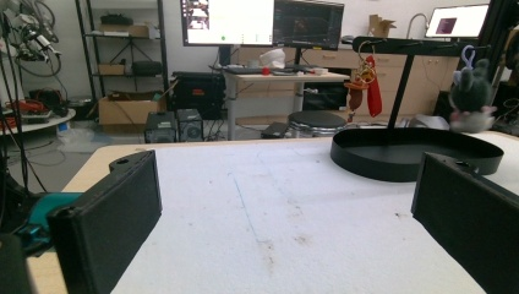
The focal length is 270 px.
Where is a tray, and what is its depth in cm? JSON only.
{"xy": [386, 148], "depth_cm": 50.0}
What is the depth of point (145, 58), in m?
2.919
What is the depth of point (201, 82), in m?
2.742
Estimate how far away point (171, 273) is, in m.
0.214
